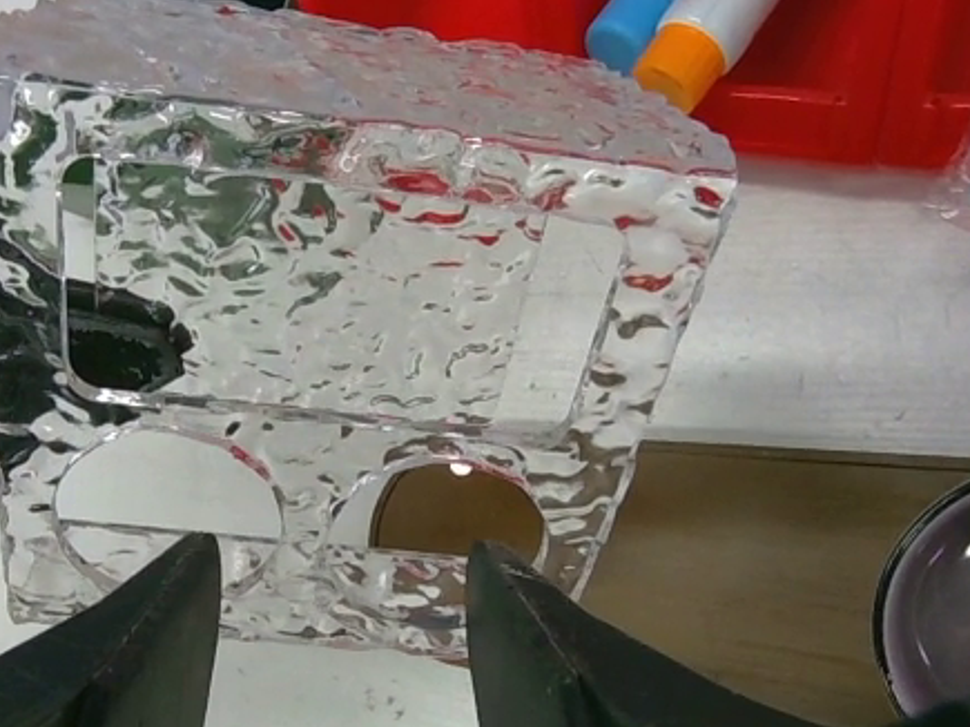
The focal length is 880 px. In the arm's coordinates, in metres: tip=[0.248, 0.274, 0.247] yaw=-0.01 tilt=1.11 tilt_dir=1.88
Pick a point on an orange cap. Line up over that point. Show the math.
Orange cap: at (681, 65)
Going straight down, the gripper lands at: (354, 558)
Gap right in the image ≈ 0.027 m
Gap up in the image ≈ 0.175 m
Image right, in the arm's axes = (cos(yaw), sin(yaw)) = (cos(-0.01), sin(-0.01)) = (1.000, -0.010)
Image up, in the arm's axes = (-sin(yaw), cos(yaw)) = (0.010, 1.000)
Move = gap right × image right + gap up × image up = 0.027 × (1.000, -0.010) + 0.175 × (0.010, 1.000) = (0.029, 0.175) m
Goal = tip + move = (0.248, 0.274) + (0.029, 0.175) = (0.277, 0.449) m
Length of the move = √(0.029² + 0.175²) = 0.177 m
Lined up before the move (within 0.02 m)? 0.177 ≥ 0.02, so no
